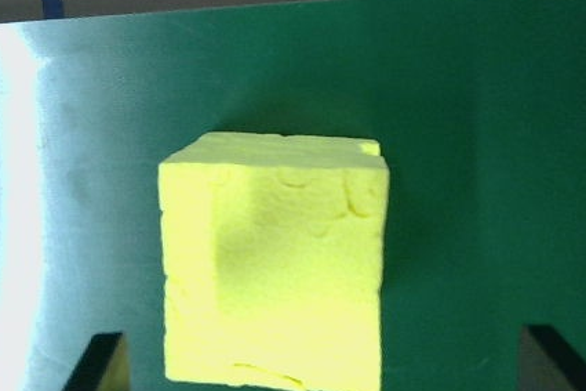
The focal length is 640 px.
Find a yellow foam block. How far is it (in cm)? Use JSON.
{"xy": [273, 264], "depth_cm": 18.0}
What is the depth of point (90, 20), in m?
0.23
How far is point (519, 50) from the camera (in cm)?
21.2
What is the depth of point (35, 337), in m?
0.24
